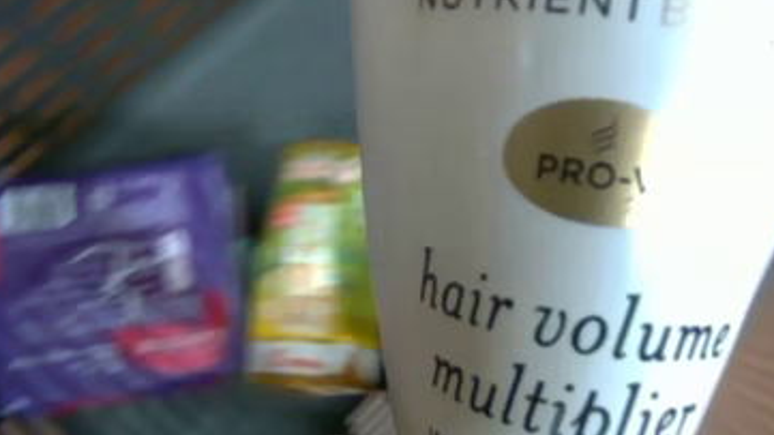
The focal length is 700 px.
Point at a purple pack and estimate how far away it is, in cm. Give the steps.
Location: (99, 266)
Opposite edges: (91, 174), (120, 397)
Span in the image = √((120 − 91)² + (397 − 174)²) = 225 px
Actual span ≈ 11.7 cm
Depth = focal length × actual span / span in the image = 700 × 11.7 / 225 = 36.4 cm
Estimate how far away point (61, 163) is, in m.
0.408
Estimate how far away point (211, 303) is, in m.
0.364
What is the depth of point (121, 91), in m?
0.410
